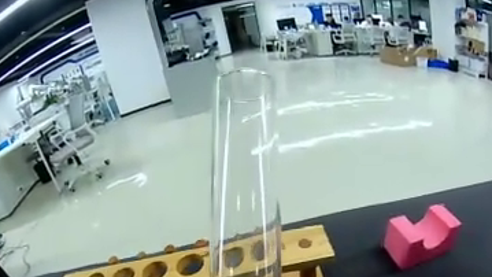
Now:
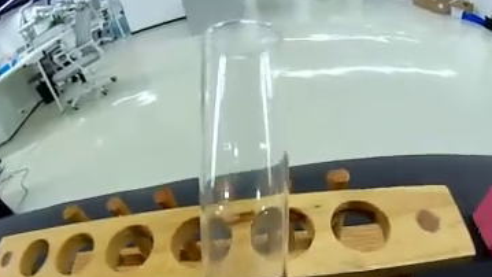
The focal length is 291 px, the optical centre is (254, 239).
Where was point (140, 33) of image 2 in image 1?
[129, 116]
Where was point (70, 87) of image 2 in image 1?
[66, 168]
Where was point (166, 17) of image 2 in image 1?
[152, 99]
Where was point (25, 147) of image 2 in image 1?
[25, 224]
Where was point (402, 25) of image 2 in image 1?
[371, 85]
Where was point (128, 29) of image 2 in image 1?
[117, 111]
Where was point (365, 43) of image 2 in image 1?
[338, 110]
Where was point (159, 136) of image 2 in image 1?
[154, 217]
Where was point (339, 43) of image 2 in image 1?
[313, 113]
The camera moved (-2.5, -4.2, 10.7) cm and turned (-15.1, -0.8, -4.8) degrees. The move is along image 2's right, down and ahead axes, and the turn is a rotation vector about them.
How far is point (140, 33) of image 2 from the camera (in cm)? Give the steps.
Same point in image 1: (129, 116)
Lens distortion: too large to triangulate
Depth by eye ~ 353.9 cm
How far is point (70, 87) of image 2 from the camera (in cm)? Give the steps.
Same point in image 1: (66, 168)
Lens distortion: too large to triangulate
Depth by eye ~ 236.3 cm
